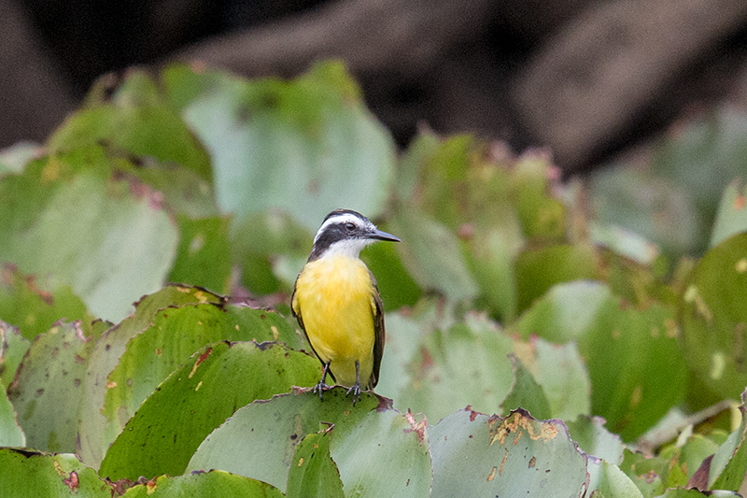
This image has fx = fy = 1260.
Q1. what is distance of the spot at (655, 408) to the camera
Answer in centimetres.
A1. 90.0 cm

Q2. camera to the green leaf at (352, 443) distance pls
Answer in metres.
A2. 0.670 m

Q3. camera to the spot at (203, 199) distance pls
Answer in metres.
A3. 0.975 m

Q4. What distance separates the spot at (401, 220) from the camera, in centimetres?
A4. 97.7 cm

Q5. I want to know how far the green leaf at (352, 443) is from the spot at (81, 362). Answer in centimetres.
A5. 17.4 cm

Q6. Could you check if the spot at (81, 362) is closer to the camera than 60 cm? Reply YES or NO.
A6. NO

